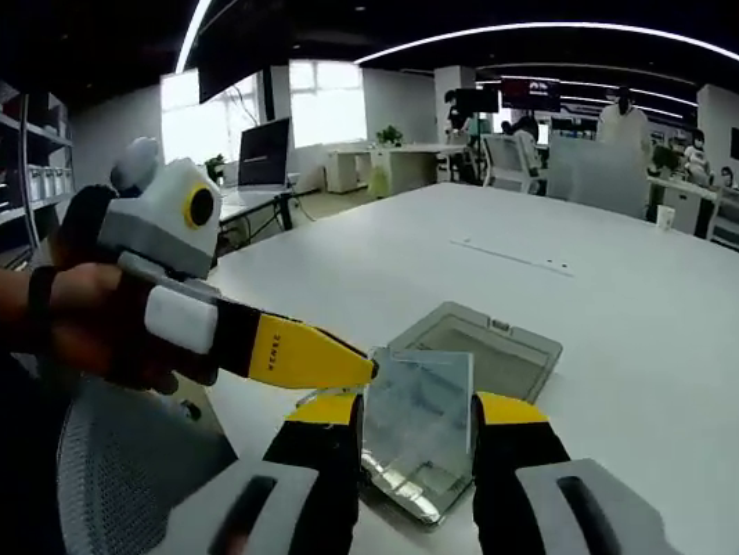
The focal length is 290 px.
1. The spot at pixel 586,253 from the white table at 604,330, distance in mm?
287
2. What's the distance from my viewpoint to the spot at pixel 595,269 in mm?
461
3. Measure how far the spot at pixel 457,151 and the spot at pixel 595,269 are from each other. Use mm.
3790
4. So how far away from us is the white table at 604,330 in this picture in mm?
314
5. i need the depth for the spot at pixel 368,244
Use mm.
698
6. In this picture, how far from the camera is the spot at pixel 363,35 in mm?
3597
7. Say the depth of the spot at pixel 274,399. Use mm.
309
